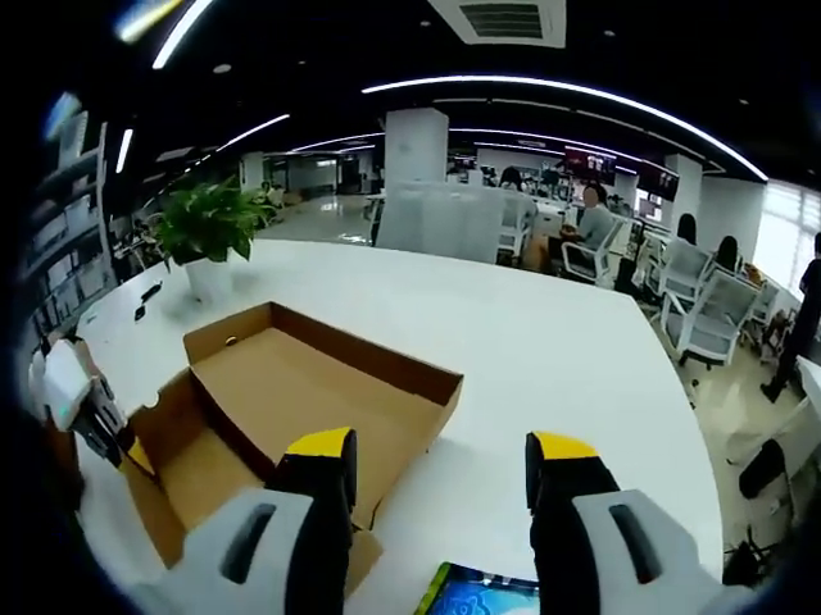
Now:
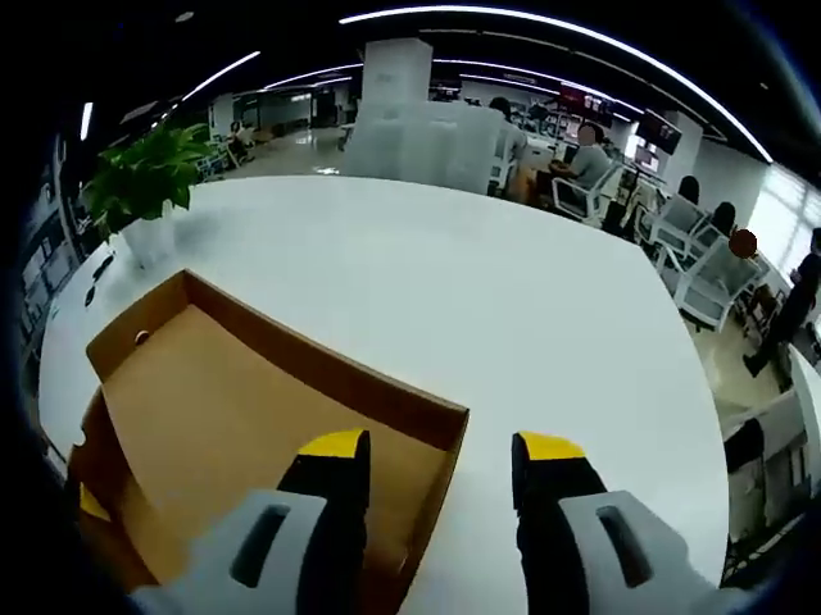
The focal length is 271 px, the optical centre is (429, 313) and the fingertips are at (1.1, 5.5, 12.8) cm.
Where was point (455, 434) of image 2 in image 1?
[450, 394]
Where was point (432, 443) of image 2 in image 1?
[434, 400]
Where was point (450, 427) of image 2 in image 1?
[448, 388]
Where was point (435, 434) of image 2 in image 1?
[437, 394]
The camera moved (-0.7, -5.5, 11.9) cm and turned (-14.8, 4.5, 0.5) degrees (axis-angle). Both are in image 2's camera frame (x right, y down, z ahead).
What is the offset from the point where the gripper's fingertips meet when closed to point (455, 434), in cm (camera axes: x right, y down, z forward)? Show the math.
Same point in image 1: (450, 394)
Lens distortion: small
With the camera's turn undone = (450, 394) rotated by (14.8, -4.5, -0.5) degrees = (429, 321)
Parallax in y = 321 - 434 = -113 px
Pixels from centre = 321 - 313 = 8 px
Depth = (focal length * move down - pixels from centre * move ahead) / parallax = (271 * (-5.5) - 8 * 11.9) / (-113) = (-1490.5 - 95.2) / (-113) = -1585.7 / (-113) = 14.0 cm
Right of the camera ≈ 1.4 cm
Down from the camera ≈ 6.8 cm
From the fingertips = (right, down, depth) - fingertips = (1.4, 6.8, 14.0) - (1.1, 5.5, 12.8) = (0.3, 1.3, 1.2) cm
Between the fingers? maybe
